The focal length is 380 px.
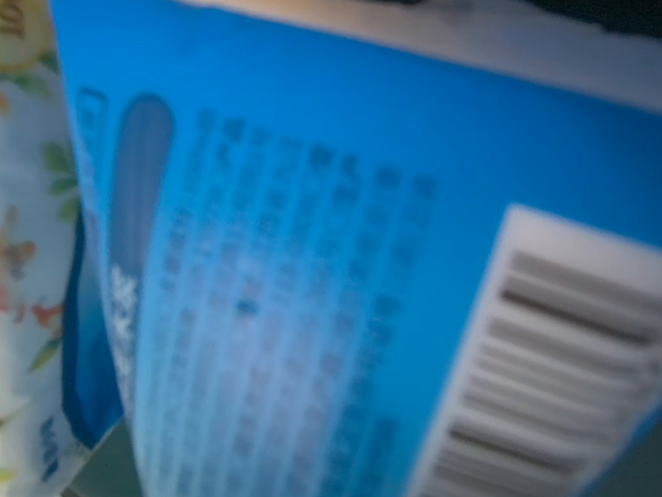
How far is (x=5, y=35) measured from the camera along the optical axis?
0.056 metres

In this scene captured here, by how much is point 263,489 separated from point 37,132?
6.6 centimetres

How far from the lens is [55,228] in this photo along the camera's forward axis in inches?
2.78

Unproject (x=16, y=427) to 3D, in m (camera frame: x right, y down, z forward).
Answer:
(-0.069, 0.036, 0.081)

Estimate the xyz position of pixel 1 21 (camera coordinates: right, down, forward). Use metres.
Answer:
(-0.052, -0.033, 0.055)

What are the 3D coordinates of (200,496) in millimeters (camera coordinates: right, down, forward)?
(-19, 33, 56)

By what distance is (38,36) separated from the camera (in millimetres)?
59

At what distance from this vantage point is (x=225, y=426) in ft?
0.174

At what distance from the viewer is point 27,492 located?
8.9cm

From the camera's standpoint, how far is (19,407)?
0.080m

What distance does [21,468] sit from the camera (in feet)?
0.279

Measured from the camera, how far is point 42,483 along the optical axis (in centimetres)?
9.1

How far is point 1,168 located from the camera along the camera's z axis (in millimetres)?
61
